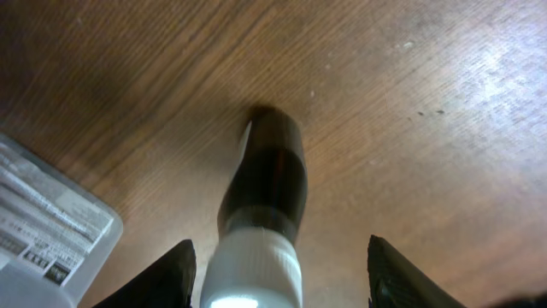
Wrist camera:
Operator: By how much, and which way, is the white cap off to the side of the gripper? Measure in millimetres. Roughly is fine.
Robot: 4 to the left
